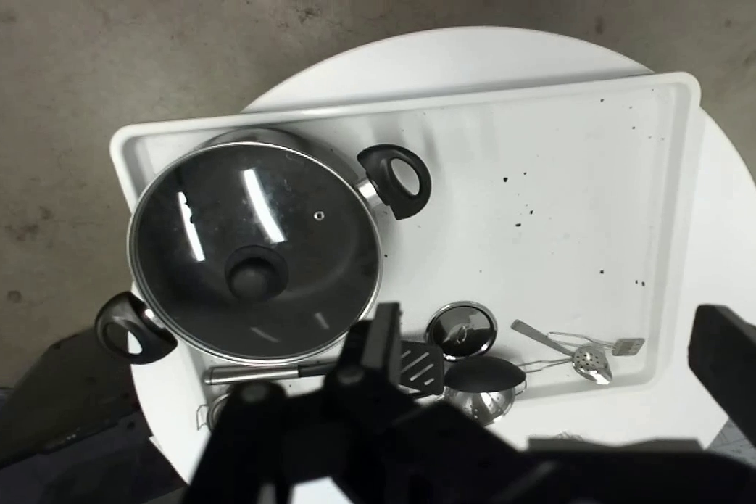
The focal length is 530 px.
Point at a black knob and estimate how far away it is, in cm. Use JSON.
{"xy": [254, 278], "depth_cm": 52.8}
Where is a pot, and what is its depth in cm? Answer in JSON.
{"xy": [254, 249], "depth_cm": 54.1}
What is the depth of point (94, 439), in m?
1.16
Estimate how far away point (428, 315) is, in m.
0.73
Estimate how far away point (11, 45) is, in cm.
117.5
